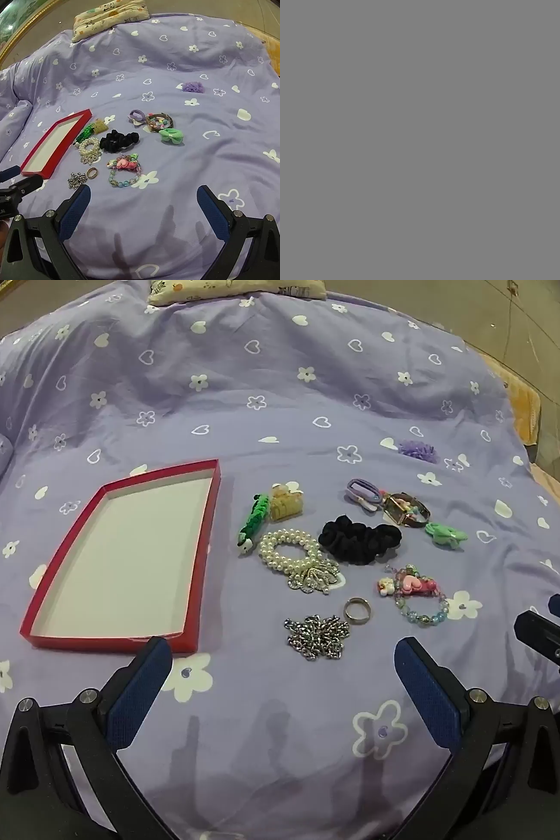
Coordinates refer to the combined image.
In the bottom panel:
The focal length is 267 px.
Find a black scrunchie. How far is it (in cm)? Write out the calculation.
Location: (358, 538)
Edge pixels: (319, 533), (391, 548)
Size in the image = √((391 − 319)² + (548 − 533)²) = 74 px
Real size ≈ 7.7 cm
Distance = focal length × real size / size in the image = 267 × 7.7 / 74 = 27.8 cm
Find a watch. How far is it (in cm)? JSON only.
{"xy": [405, 507], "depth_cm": 30.3}
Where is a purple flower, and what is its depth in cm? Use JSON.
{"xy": [418, 450], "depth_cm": 41.0}
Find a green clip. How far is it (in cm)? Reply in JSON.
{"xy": [255, 520], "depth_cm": 27.4}
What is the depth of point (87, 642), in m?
0.170
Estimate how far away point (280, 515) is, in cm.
30.6
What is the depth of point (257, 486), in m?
0.359
